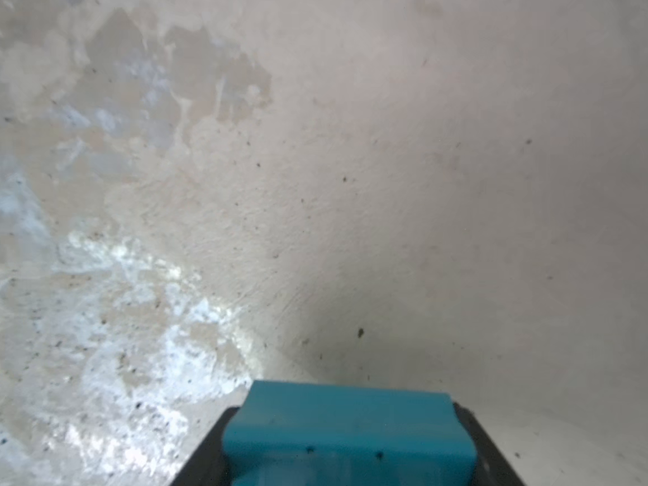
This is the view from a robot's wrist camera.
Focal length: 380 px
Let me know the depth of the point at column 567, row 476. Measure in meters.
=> The depth is 0.12 m.
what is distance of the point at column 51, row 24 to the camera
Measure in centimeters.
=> That's 12 cm.
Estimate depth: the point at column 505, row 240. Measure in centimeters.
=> 12 cm, roughly.
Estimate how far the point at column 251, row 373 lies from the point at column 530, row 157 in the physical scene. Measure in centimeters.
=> They're about 11 cm apart.
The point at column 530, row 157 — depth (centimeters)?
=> Estimated at 11 cm.
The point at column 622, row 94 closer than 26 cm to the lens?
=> yes
